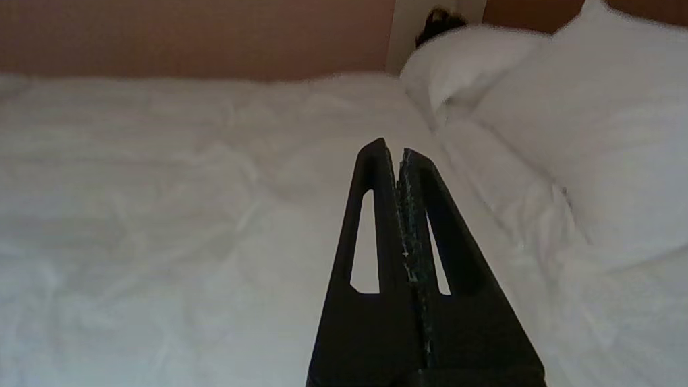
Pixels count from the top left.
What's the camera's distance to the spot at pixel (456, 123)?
41.6 inches.
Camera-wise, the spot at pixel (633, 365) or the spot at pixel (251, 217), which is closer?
The spot at pixel (633, 365).
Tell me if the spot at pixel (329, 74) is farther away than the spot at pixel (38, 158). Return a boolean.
True
